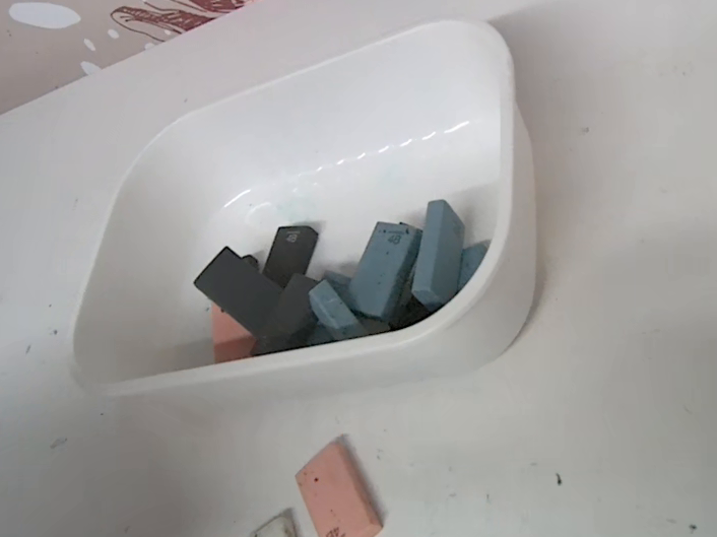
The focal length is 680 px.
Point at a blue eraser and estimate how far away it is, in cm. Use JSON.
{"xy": [383, 276], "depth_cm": 32.0}
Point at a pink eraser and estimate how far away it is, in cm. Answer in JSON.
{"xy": [329, 479], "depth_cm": 30.9}
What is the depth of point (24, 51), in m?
0.67
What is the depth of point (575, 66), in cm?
37.0
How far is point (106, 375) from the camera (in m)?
0.34
